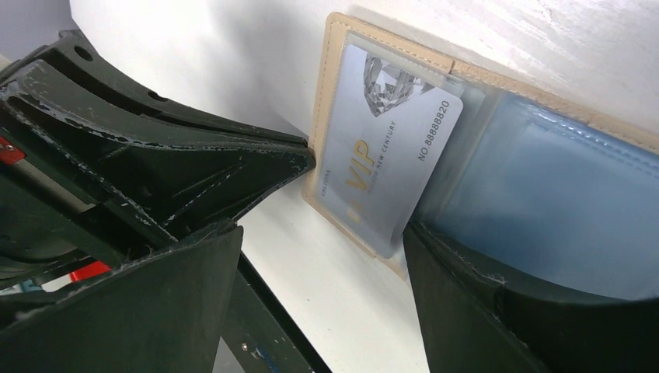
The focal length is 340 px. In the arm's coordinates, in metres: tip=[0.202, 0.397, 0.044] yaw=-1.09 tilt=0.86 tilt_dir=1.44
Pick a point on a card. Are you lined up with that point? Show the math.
Card: pixel (385, 171)
Spot straight below the gripper: (357, 206)
Gap right in the picture ≈ 0.015 m
Gap up in the picture ≈ 0.024 m
Picture right, in the arm's axes = (cos(yaw), sin(yaw)) = (cos(-1.09), sin(-1.09)) = (0.462, -0.887)
Picture up, in the arm's axes = (-sin(yaw), cos(yaw)) = (0.887, 0.462)
Move = gap right * picture right + gap up * picture up = 0.015 * (0.462, -0.887) + 0.024 * (0.887, 0.462) = (0.028, -0.002) m
Goal = tip + move = (0.202, 0.397) + (0.028, -0.002) = (0.230, 0.395) m
Length of the move = sqrt(0.028^2 + (-0.002)^2) = 0.028 m
Lined up (within 0.02 m)? 0.028 >= 0.02, so no
